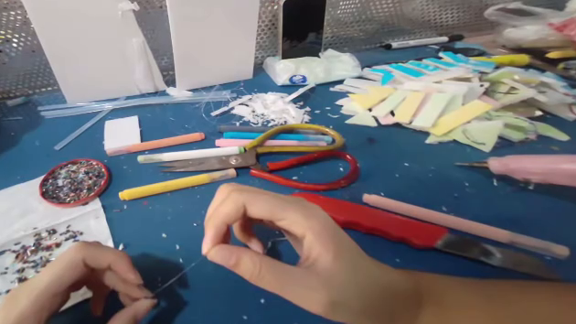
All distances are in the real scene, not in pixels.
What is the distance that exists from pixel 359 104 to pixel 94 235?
0.369 metres

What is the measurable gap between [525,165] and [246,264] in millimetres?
275

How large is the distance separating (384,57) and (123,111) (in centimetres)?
47.1

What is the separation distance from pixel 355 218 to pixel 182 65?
31.8 cm

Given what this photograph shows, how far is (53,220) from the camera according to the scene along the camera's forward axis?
24.4cm

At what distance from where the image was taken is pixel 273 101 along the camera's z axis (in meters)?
0.409

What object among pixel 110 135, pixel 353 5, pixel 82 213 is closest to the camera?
pixel 82 213

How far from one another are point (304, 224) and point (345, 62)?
0.383m

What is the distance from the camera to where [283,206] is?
7.87 inches

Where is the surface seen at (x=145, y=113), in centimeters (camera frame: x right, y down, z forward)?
(-19.1, -8.0, 36.6)

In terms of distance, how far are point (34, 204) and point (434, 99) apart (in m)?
0.467

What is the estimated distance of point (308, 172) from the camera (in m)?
0.345

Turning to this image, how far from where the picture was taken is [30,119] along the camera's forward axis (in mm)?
324

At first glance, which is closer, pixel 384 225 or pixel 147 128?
pixel 384 225

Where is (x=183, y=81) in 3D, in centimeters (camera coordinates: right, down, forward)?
(-15.0, -15.7, 40.7)

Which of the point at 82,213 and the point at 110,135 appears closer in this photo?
the point at 82,213

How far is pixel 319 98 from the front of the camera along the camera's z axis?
44.9cm

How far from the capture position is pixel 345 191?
335 mm

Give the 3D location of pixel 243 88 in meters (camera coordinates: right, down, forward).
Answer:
(-0.060, -0.147, 0.445)

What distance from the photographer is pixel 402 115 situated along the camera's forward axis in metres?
0.406

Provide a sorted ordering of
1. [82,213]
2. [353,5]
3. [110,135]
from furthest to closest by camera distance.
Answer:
[353,5], [110,135], [82,213]

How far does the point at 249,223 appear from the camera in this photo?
242 millimetres
